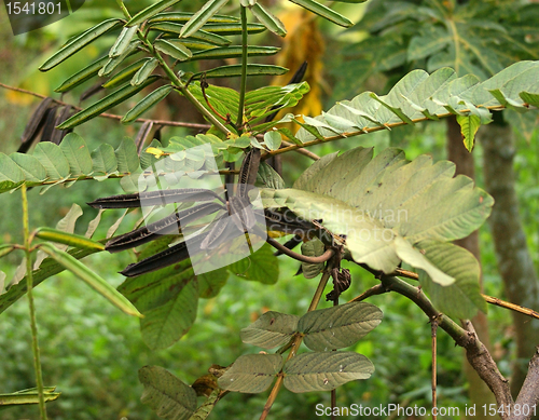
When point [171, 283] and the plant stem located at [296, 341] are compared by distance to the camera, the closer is the plant stem located at [296, 341].
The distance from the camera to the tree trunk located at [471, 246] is 167 cm.
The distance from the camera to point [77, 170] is 88 cm.
